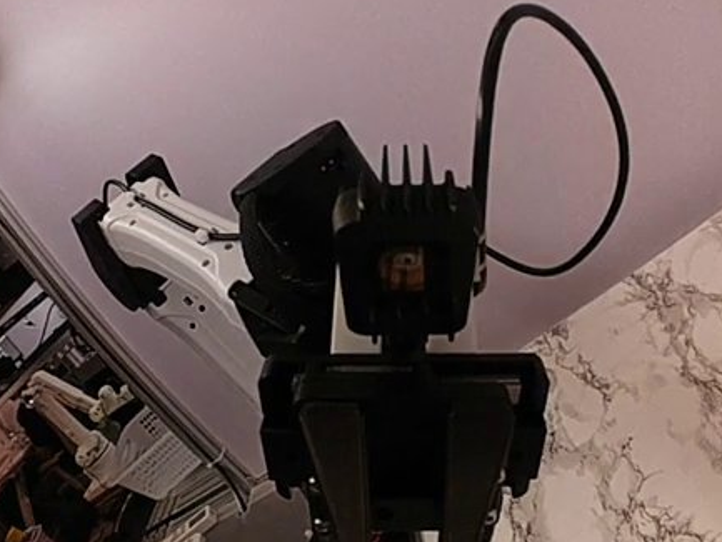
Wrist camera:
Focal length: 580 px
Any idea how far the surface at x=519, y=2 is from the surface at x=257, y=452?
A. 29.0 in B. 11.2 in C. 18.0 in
A

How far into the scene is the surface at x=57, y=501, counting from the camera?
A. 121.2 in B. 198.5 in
A

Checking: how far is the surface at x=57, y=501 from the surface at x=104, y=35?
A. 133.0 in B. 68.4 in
A

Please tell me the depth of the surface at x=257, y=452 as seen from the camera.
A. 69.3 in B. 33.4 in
B

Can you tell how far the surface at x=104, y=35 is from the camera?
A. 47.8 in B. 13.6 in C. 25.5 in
C

